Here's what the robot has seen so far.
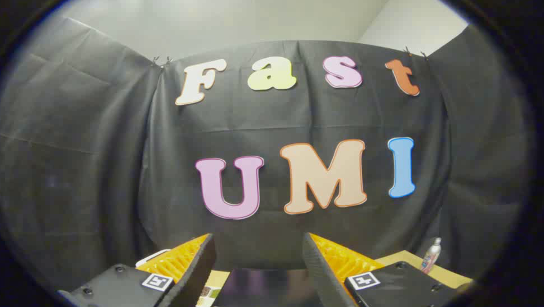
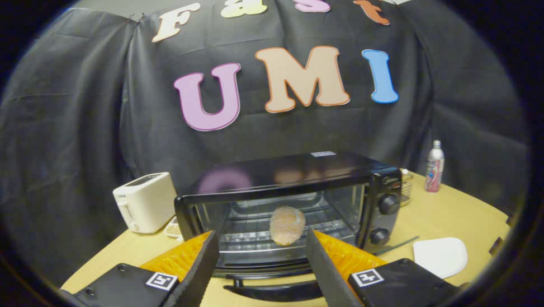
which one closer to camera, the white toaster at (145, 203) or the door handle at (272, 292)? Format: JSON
{"answer": "door handle"}
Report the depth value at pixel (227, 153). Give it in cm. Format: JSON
{"answer_cm": 74}
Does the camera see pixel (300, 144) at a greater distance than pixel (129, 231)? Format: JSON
{"answer": true}
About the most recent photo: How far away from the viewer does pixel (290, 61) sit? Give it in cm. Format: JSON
{"answer_cm": 67}
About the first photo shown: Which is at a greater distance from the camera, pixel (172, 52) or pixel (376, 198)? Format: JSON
{"answer": "pixel (172, 52)"}
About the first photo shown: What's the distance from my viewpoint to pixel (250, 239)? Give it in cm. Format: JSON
{"answer_cm": 69}
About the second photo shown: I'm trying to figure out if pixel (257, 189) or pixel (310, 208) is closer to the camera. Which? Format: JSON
{"answer": "pixel (257, 189)"}
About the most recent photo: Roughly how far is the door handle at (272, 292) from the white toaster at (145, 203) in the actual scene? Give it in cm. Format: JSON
{"answer_cm": 41}
